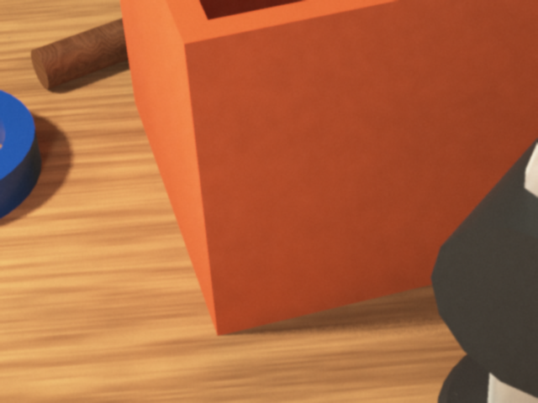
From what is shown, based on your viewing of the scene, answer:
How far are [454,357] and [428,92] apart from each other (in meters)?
0.129

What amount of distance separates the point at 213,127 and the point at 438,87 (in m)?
0.102

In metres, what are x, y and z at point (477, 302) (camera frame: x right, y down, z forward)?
(0.076, 0.037, 0.513)

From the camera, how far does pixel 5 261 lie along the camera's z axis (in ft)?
2.391

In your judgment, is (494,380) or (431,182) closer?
(494,380)

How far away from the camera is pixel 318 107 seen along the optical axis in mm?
609

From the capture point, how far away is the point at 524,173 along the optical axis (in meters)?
0.512

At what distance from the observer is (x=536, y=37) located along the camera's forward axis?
617 mm

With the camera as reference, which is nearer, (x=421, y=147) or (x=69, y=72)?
(x=421, y=147)

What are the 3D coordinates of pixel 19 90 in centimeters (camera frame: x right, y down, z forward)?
(-14.9, -6.7, 84.3)

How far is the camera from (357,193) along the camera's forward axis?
64.6 cm

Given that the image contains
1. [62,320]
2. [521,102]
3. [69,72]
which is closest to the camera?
[521,102]

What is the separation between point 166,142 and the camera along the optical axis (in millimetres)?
713

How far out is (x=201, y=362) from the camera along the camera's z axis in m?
0.667

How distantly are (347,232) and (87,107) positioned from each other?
23.0 cm

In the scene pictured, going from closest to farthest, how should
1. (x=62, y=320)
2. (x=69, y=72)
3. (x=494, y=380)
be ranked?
1. (x=494, y=380)
2. (x=62, y=320)
3. (x=69, y=72)

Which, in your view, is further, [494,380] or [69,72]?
[69,72]

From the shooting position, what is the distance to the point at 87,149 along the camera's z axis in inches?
31.35

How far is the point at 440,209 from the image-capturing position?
2.189 ft

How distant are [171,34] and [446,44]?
118 millimetres

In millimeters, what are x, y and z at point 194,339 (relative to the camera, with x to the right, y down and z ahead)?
(-36, 67, 679)

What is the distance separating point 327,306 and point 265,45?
0.161 metres

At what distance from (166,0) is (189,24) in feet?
0.073
